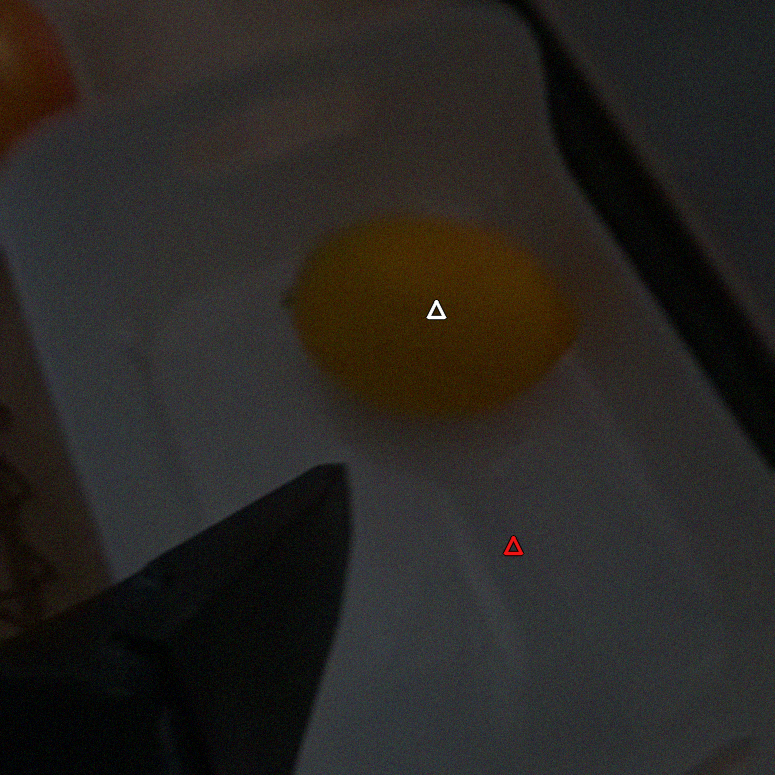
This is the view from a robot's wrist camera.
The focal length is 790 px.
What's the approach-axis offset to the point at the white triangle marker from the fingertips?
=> 101 millimetres.
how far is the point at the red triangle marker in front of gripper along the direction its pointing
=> 103 millimetres.
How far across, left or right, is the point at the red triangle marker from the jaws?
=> Left: 4 millimetres.
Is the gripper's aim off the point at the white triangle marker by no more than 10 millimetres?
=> Nope.
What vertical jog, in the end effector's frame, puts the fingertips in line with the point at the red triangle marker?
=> Down: 70 millimetres.
